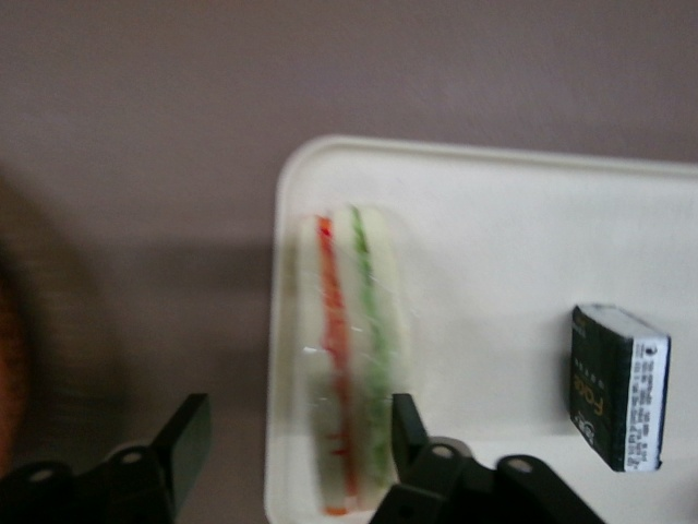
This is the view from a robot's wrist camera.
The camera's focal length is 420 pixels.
Question: how far away is the small dark carton near 618,388 from the camera in this shot
Round it. Reply in plain English.
Answer: The image puts the small dark carton near 618,388 at a depth of 21 centimetres.

Question: How do the sandwich near 349,361 and point 229,54 compare, which is closer to the camera? Reply in plain English.
Answer: For the sandwich near 349,361 versus point 229,54, closer to the camera is the sandwich near 349,361.

Question: Depth to point 67,335, please. Round it. Reply in plain English.
Answer: The estimated depth of point 67,335 from the camera is 27 centimetres.

Question: Give me the range from the camera to point 624,493. Round it. Reply in plain English.
Answer: Judging by eye, point 624,493 is 28 centimetres from the camera.

